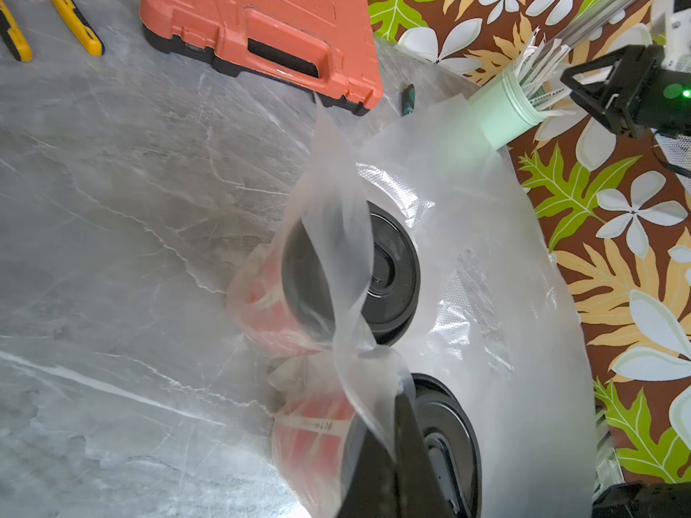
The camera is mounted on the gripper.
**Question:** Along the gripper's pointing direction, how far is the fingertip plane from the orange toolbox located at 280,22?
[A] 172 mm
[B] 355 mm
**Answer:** B

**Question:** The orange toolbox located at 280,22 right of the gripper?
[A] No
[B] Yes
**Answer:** A

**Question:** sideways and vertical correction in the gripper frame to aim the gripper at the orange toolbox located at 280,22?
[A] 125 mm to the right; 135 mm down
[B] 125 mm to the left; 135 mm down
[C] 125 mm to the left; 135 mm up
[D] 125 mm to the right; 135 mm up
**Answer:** C

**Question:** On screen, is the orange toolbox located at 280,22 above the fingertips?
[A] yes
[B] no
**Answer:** A

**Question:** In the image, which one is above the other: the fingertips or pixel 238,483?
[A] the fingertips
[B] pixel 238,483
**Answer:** A

